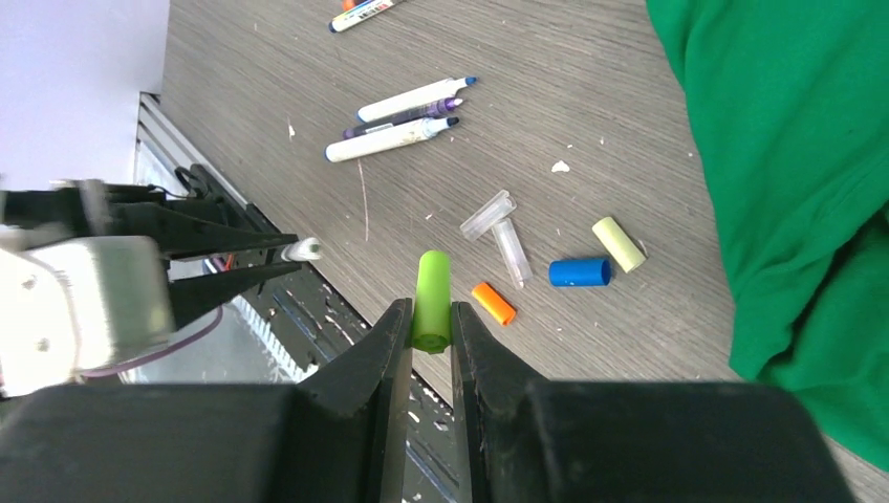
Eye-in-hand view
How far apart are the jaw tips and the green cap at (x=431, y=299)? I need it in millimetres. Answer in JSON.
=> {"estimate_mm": 9}
